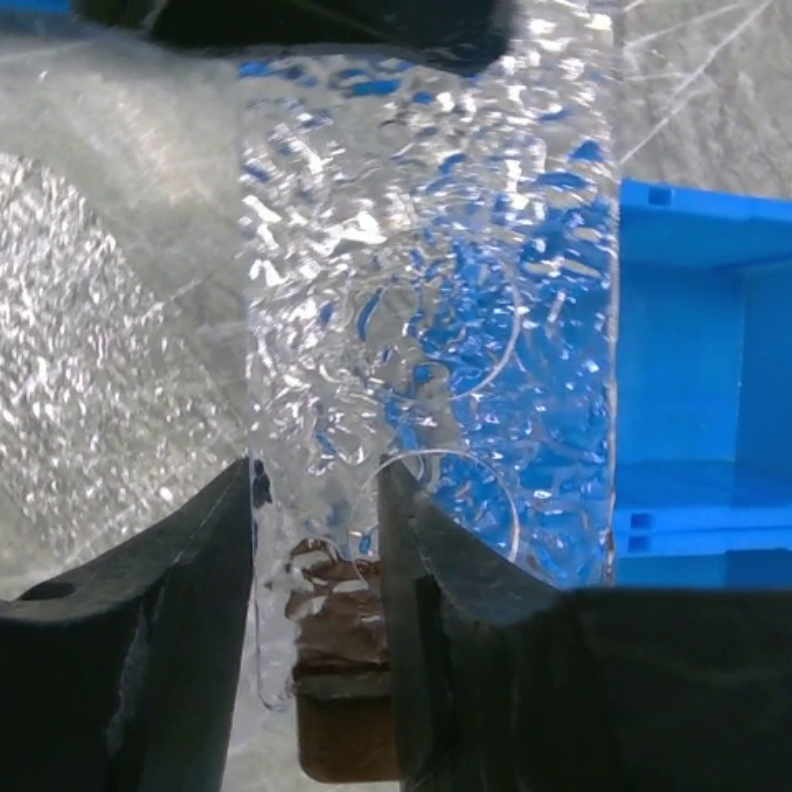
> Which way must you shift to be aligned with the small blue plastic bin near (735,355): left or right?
Right.
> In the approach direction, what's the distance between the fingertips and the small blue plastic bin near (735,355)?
8.3 inches.
